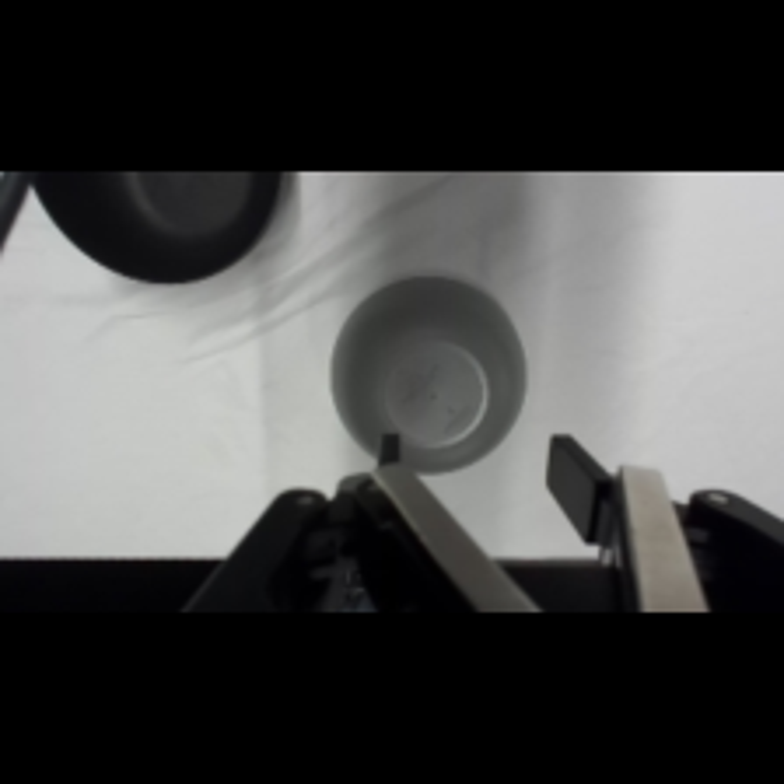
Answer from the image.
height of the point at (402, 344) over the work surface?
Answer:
Its height is 3.1 cm.
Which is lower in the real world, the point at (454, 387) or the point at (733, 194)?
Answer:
It's the point at (733, 194).
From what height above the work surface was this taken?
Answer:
It's 37.7 cm up.
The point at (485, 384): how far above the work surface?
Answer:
Its height is 4.9 cm.
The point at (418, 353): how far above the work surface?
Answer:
Its height is 3.8 cm.
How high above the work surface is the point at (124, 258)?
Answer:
Its height is 4.5 cm.
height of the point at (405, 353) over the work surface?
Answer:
It's 3.6 cm up.
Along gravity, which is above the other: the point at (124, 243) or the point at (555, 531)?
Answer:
It's the point at (124, 243).
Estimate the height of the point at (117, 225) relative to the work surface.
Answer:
Its height is 1.9 cm.
